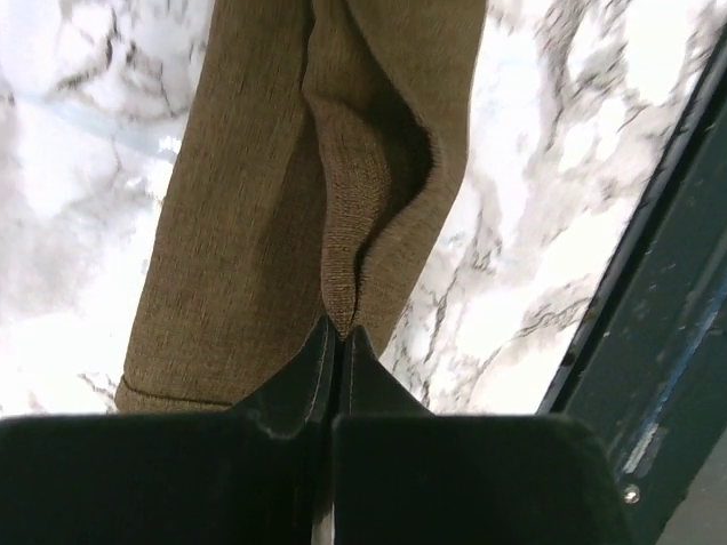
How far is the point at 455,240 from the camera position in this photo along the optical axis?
201 mm

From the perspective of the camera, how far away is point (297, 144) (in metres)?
0.164

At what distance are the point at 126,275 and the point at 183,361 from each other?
0.040 metres

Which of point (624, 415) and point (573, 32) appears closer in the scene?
point (573, 32)

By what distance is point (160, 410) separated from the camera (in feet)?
0.571

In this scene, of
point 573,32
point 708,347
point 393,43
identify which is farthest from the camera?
point 708,347

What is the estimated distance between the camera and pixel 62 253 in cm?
16.4

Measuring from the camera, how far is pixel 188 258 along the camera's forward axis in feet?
0.539

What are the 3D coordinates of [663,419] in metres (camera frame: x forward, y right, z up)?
(0.263, 0.180, -0.088)

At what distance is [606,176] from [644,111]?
0.034 m

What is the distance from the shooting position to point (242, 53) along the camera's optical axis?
15.3 cm

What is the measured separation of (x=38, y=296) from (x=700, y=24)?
30.2 centimetres

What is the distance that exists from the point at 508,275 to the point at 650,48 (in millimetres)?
119

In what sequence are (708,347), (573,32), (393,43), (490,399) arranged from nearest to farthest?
(393,43) < (573,32) < (490,399) < (708,347)

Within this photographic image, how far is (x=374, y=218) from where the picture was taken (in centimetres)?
14.5

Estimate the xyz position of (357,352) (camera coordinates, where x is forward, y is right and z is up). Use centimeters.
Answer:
(11.3, -0.2, -2.0)

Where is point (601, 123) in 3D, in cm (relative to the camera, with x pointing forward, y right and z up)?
(20.3, 10.9, 6.8)

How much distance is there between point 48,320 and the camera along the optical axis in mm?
169

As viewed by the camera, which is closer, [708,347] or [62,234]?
[62,234]

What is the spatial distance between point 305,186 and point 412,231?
4.6 centimetres

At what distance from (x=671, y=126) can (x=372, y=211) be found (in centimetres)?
16.9

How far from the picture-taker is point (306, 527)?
6.7cm

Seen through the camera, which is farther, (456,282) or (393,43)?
(456,282)
